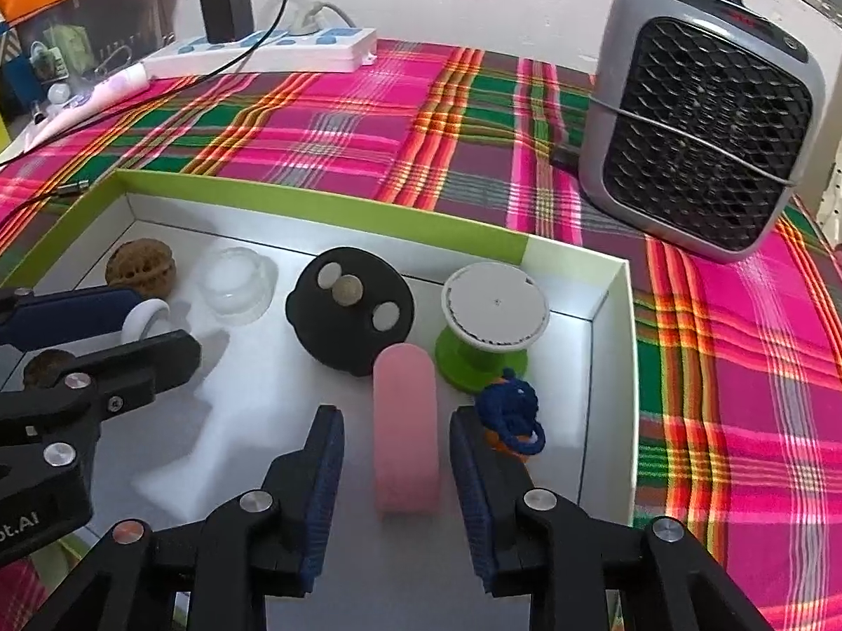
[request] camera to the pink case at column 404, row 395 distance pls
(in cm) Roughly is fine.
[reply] 12 centimetres
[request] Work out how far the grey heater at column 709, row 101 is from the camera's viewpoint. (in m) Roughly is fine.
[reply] 0.13 metres
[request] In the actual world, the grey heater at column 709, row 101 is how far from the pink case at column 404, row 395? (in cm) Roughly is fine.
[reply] 18 centimetres
